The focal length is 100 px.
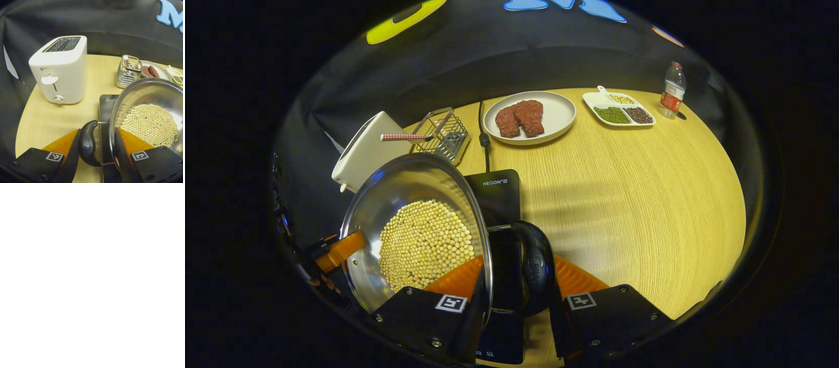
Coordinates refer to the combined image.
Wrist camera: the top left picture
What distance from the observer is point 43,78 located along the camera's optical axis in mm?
189

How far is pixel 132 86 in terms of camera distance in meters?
0.178

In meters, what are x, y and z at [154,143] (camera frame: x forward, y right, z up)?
(0.146, 0.142, -0.139)

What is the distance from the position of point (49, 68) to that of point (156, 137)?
29.6 cm

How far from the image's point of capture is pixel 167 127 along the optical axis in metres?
0.169

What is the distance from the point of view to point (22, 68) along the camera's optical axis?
541mm

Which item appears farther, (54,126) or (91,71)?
(91,71)

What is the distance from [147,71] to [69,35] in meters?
0.438

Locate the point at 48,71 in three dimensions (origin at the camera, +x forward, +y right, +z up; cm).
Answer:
(17.7, -9.1, 4.5)

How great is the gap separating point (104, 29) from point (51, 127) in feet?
1.729

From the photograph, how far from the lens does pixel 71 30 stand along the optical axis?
1.237 ft

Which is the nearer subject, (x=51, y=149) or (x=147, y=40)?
(x=51, y=149)

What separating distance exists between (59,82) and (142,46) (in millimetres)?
519

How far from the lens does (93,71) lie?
402mm

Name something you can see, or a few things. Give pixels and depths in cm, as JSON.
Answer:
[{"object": "white toaster", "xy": [59, 68], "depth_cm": 17.2}, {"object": "induction cooktop", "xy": [108, 102], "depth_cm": 24.1}]

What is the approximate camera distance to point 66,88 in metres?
0.228

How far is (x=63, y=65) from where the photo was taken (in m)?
0.165

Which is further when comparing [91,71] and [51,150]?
[91,71]
